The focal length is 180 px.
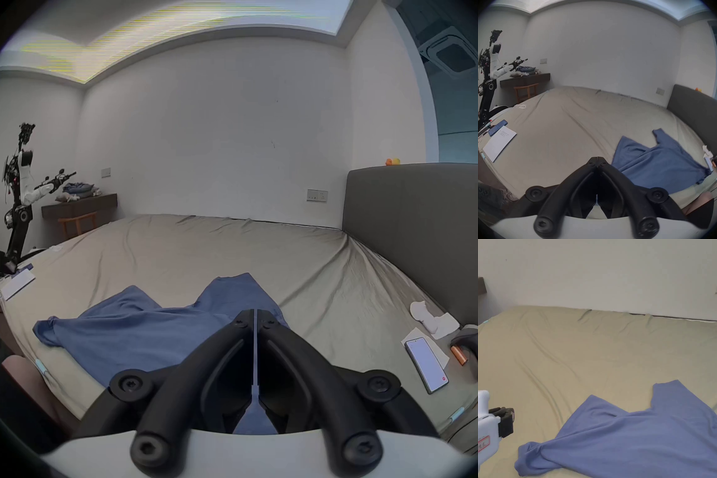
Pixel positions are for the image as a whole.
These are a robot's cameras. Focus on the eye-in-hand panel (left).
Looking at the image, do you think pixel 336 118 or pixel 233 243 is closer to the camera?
pixel 233 243

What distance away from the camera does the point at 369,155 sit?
3.015 feet

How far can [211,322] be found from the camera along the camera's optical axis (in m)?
0.391

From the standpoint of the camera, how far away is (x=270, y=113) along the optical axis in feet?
3.916

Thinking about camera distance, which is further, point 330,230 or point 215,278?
point 330,230

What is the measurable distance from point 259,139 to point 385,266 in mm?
1259

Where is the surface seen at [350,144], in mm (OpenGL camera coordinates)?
(918, 800, -1148)

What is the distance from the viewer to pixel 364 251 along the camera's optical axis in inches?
32.19

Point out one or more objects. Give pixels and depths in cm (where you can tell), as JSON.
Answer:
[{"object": "shirt", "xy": [137, 329], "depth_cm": 34.2}, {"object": "grey headboard", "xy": [442, 232]}, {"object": "white cloth", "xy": [447, 326]}]

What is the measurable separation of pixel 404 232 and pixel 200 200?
1.467m

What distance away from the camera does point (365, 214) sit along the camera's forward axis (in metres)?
0.937

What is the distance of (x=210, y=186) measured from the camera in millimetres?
1457

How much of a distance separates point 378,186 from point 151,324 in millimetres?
1199

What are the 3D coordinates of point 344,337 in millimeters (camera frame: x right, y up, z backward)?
(239, -230, -317)

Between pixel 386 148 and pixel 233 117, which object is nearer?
pixel 386 148

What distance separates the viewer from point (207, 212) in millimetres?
1529

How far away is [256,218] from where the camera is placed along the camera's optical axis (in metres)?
1.479

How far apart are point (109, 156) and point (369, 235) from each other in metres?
2.494
